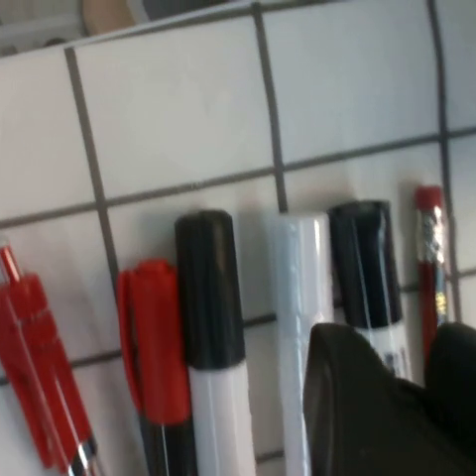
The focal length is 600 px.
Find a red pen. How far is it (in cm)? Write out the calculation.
Pixel: (21, 329)
Endpoints: (7, 374), (65, 354)
Apparent size = sqrt((65 - 7)^2 + (374 - 354)^2) = 61 px
Real size ≈ 1.4 cm
Distance from the camera = focal length * real size / apparent size = 600 * 1.4 / 61 = 13.8 cm
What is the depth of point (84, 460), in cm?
14.3
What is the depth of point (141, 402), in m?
0.146
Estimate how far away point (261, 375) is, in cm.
15.0
